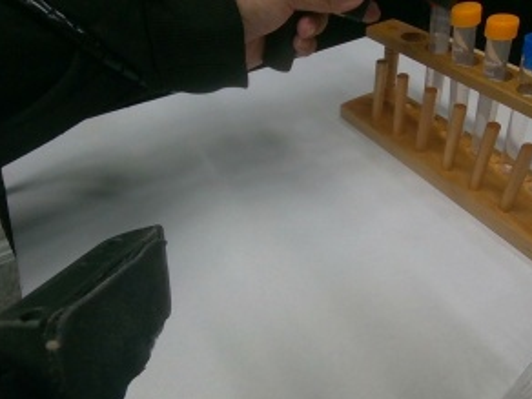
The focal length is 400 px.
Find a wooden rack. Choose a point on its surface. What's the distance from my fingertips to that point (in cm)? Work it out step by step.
Where the fingertips would meet: pixel (351, 241), depth ~ 11.2 cm
Wooden rack: pixel (531, 217), depth ~ 29.0 cm
Forward = object depth - fingertip depth = 29.0 - 11.2 = 17.8 cm
Right of the fingertips ~ 14.6 cm
Down from the fingertips ~ -0.7 cm
Distance = sqrt(forward**2 + right**2 + down**2) = sqrt(17.8**2 + 14.6**2 + (-0.7)**2) = 23.0 cm
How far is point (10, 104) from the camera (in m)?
0.23
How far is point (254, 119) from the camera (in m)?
0.42
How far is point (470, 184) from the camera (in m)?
0.31
